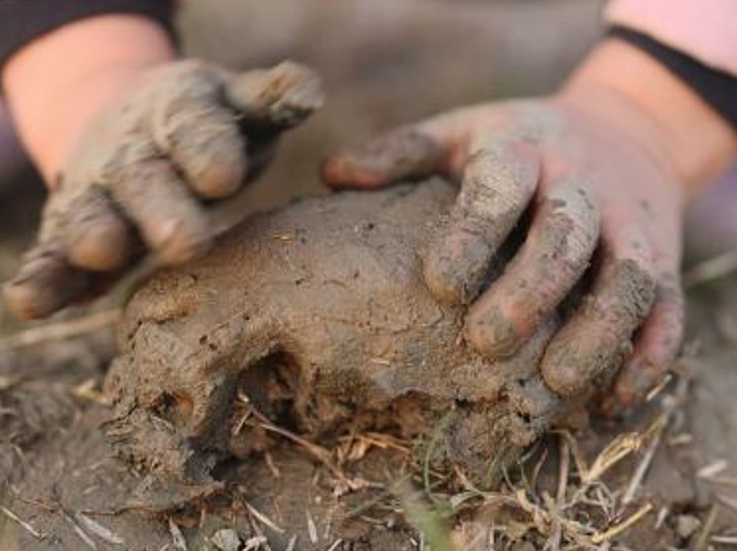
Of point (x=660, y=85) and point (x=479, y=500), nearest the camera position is point (x=479, y=500).
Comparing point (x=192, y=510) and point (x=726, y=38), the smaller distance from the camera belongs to point (x=192, y=510).
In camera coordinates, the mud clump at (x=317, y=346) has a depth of 45.4 centimetres.
